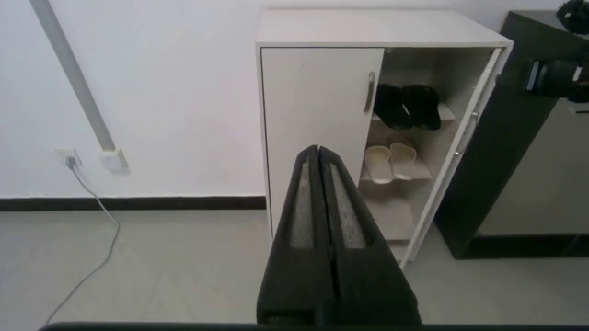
If I drew a straight line from the black slippers at (x=410, y=105) to the cabinet at (x=386, y=27), how long would it be?
[A] 5.1 in [B] 41.3 in [C] 10.3 in [D] 20.6 in
[C]
Distance of the beige slippers at (x=394, y=163) relative to the spot at (x=571, y=279)?
[A] 73.3 in [B] 34.5 in
[B]
How far do you reckon the spot at (x=550, y=304) is from the spot at (x=347, y=86)?
[A] 83.2 in [B] 45.3 in
[B]
How far off is the black slippers at (x=410, y=105) from whoever took this picture?
[A] 35.9 in [B] 21.2 in
[A]
checking depth order, the beige slippers at (x=394, y=163) or the spot at (x=347, y=86) nearer the camera?
[A] the beige slippers at (x=394, y=163) [B] the spot at (x=347, y=86)
[B]
ok so the cabinet at (x=386, y=27) and the spot at (x=571, y=279), which one is further away from the camera in this shot
[A] the cabinet at (x=386, y=27) [B] the spot at (x=571, y=279)
[B]
